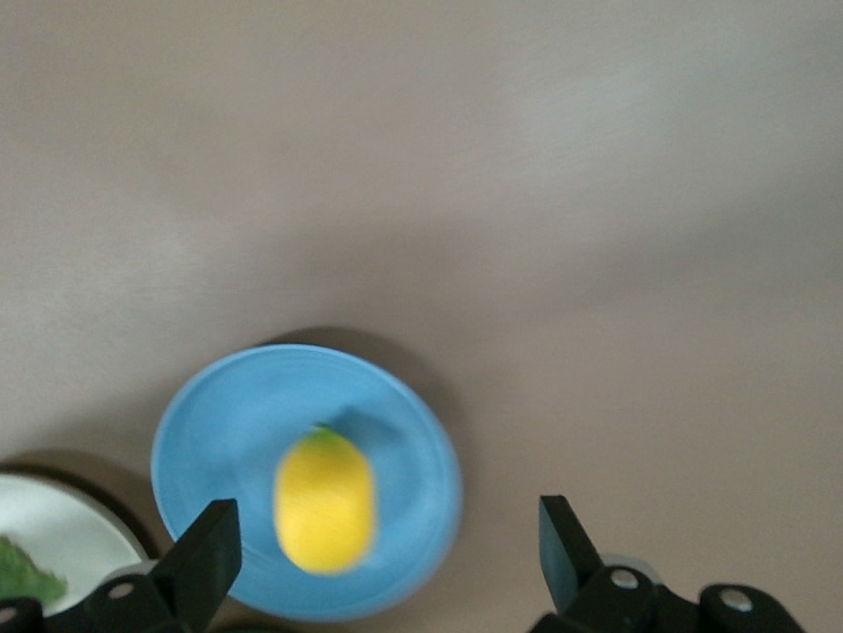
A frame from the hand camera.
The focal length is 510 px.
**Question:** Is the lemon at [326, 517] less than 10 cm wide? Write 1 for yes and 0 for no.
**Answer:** 1

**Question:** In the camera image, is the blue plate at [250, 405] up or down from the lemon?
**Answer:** up

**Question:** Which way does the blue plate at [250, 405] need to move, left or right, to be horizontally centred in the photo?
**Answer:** right

